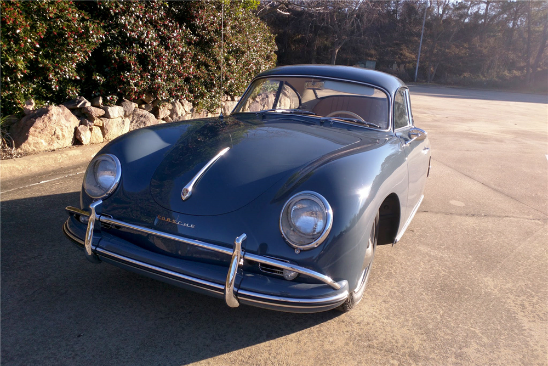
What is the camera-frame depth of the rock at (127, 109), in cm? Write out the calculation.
Edge pixels: (125, 99), (125, 116)
Actual span across the line of sight ≈ 27.8 cm
Apparent span = 116 − 99 = 17 px
Focal length ≈ 420 px
Distance = focal length × actual span ÷ apparent span = 420 × 27.8 ÷ 17 = 686.8 cm
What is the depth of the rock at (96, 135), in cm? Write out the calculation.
Edge pixels: (96, 126), (96, 143)
Actual span across the line of sight ≈ 24.8 cm
Apparent span = 143 − 126 = 17 px
Distance = focal length × actual span ÷ apparent span = 420 × 24.8 ÷ 17 = 612.7 cm
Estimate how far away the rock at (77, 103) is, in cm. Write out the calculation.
Edge pixels: (63, 105), (87, 100)
Actual span across the line of sight ≈ 34.0 cm
Apparent span = √((87 − 63)² + (105 − 100)²) = 25 px
Distance = focal length × actual span ÷ apparent span = 420 × 34.0 ÷ 25 = 571.2 cm
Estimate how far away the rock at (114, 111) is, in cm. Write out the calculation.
Edge pixels: (104, 113), (124, 112)
Actual span across the line of sight ≈ 28.9 cm
Apparent span = √((124 − 104)² + (113 − 112)²) = 20 px
Distance = focal length × actual span ÷ apparent span = 420 × 28.9 ÷ 20 = 606.9 cm
